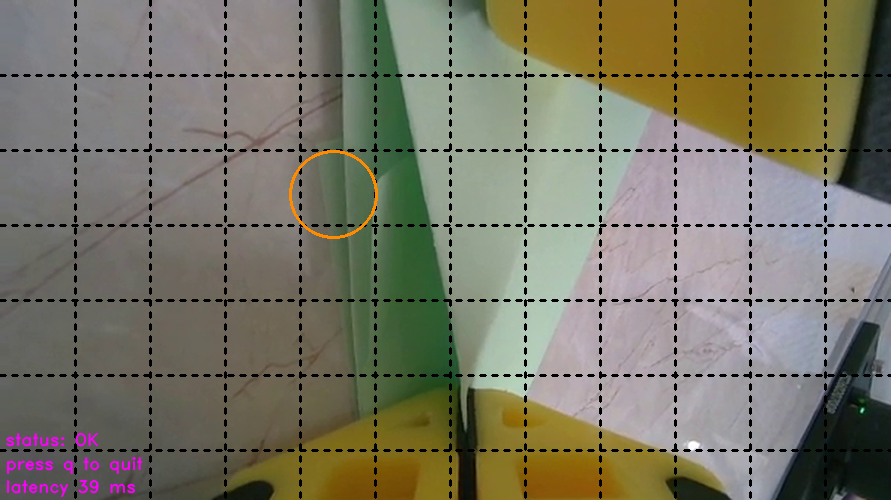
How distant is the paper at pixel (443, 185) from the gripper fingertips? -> 38 millimeters
